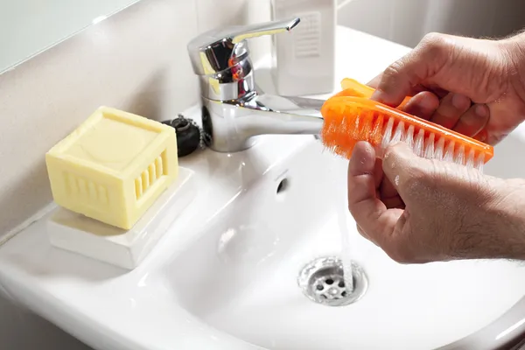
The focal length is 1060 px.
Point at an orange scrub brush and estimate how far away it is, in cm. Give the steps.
Location: (393, 129)
Endpoints: (321, 110), (491, 156)
Span in the image = sqrt((491 - 321)**2 + (156 - 110)**2) = 176 px
Real span ~ 12.2 cm
Distance from the camera = focal length * real span / span in the image = 1060 * 12.2 / 176 = 73.5 cm
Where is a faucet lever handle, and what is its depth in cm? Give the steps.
Location: (229, 44)
Endpoints: (191, 60), (297, 17)
Span in the image = sqrt((297 - 191)**2 + (60 - 17)**2) = 114 px
Real span ~ 8.6 cm
Distance from the camera = focal length * real span / span in the image = 1060 * 8.6 / 114 = 80.0 cm
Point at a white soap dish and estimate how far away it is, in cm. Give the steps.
Location: (122, 239)
Endpoints: (54, 246), (194, 197)
Span in the image = sqrt((194 - 54)**2 + (246 - 197)**2) = 148 px
Real span ~ 10.5 cm
Distance from the camera = focal length * real span / span in the image = 1060 * 10.5 / 148 = 75.2 cm
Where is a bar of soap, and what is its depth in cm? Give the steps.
Location: (112, 166)
Endpoints: (51, 187), (175, 145)
Span in the image = sqrt((175 - 51)**2 + (187 - 145)**2) = 131 px
Real span ~ 9.3 cm
Distance from the camera = focal length * real span / span in the image = 1060 * 9.3 / 131 = 75.3 cm
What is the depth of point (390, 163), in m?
0.713
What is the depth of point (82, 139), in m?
0.765
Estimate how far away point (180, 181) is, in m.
0.793
